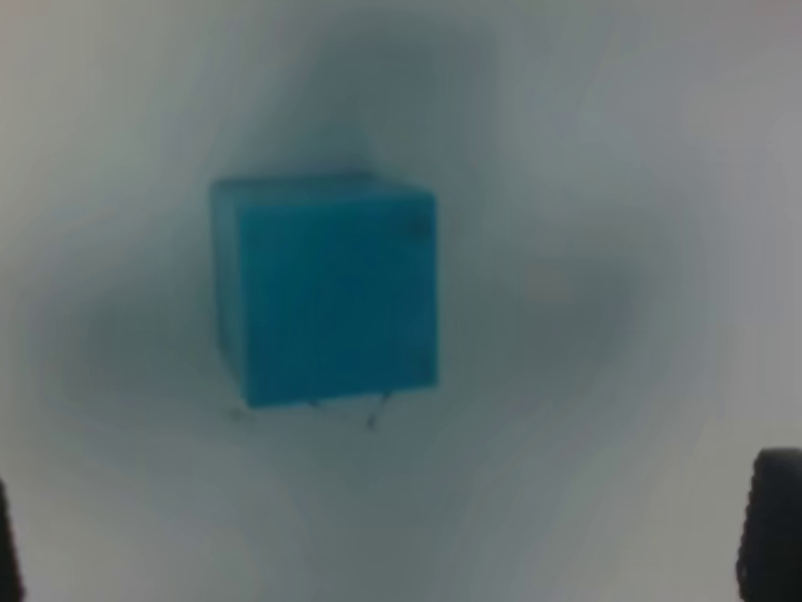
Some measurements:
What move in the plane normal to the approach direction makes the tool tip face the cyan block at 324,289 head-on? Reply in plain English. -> Just 0.3 cm left and 0.6 cm up.
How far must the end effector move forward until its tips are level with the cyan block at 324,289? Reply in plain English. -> The cyan block at 324,289 is 5.7 cm ahead.
